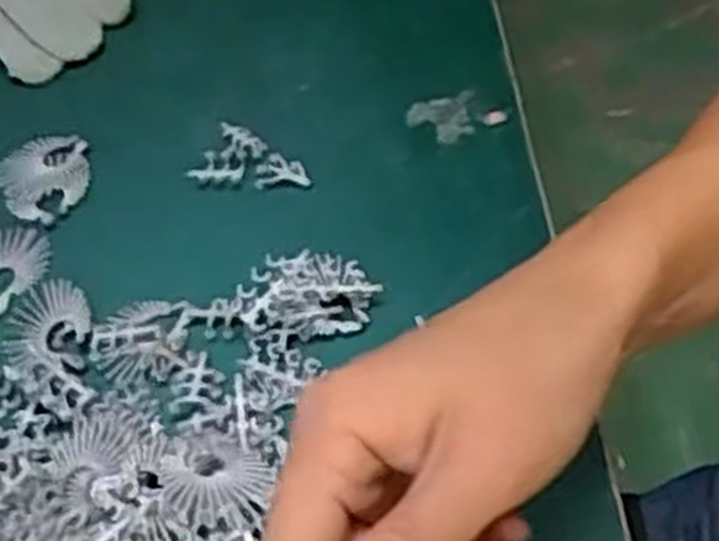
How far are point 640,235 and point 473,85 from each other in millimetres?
247

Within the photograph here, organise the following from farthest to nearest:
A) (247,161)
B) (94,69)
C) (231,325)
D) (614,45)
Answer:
(614,45) > (94,69) > (247,161) > (231,325)

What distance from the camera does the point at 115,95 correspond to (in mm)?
547

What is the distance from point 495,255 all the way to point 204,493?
16.4 cm

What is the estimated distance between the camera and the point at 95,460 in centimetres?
41.3

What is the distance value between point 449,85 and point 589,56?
1.136 meters

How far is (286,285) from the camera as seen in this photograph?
437 mm

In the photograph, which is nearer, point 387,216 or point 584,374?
point 584,374

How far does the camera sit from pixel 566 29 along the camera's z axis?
63.04 inches

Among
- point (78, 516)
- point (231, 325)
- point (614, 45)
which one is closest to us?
point (78, 516)

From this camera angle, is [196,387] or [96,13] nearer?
[196,387]

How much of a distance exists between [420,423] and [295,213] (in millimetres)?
248

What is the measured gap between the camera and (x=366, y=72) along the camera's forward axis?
530 mm

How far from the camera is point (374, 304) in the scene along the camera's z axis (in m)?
0.444

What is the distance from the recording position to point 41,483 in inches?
15.90

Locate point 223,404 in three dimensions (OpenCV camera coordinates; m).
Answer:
(-0.053, 0.052, 0.422)

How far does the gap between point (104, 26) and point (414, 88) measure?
17.9 cm

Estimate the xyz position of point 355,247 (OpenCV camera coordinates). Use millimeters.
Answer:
(-2, -10, 458)

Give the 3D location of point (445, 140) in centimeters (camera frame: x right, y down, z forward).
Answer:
(4.0, -6.1, 49.6)

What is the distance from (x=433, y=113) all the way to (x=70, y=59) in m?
0.203

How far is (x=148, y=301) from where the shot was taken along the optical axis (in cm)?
46.4

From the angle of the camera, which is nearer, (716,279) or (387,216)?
(716,279)

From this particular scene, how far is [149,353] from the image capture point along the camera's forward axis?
17.37 inches
